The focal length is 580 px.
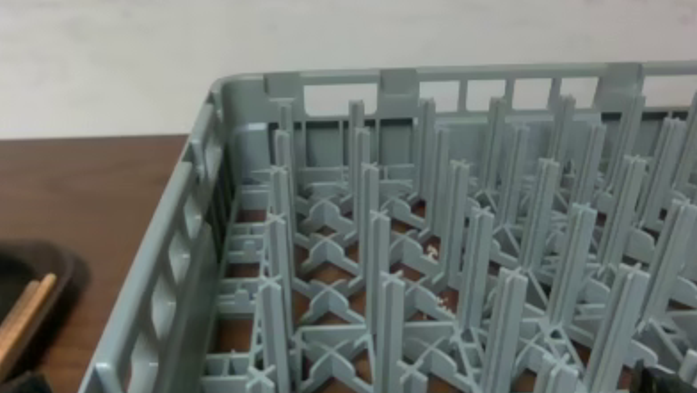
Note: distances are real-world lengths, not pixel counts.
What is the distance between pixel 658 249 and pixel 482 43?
0.299 meters

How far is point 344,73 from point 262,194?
0.116m

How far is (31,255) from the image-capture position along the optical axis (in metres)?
0.417

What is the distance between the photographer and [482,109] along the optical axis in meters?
0.504

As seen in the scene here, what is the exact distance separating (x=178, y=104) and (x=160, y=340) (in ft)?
1.264

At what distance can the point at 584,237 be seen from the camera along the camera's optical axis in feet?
1.022

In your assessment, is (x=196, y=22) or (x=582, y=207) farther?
(x=196, y=22)

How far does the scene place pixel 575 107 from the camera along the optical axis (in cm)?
45.5

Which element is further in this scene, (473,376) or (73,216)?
(73,216)

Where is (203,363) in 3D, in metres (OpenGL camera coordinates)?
(-0.077, -0.089, -0.303)

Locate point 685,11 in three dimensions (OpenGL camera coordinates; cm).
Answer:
(32.0, 17.5, -55.9)

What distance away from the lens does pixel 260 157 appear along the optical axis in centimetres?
47.6

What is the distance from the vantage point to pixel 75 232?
0.447 m

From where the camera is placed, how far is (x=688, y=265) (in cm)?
38.1

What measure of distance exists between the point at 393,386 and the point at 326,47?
378 millimetres

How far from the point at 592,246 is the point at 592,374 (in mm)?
138

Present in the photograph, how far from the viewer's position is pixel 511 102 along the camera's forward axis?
48.0 centimetres

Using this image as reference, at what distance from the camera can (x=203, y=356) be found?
0.306m

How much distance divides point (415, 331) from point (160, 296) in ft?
0.471

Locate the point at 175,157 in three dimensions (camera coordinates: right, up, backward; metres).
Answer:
(-0.170, 0.038, -0.561)

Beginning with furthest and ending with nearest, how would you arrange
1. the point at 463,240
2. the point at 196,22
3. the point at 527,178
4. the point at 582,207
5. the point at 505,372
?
the point at 196,22, the point at 527,178, the point at 463,240, the point at 582,207, the point at 505,372

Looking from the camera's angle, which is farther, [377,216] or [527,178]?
[527,178]

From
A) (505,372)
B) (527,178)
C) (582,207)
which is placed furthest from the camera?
(527,178)
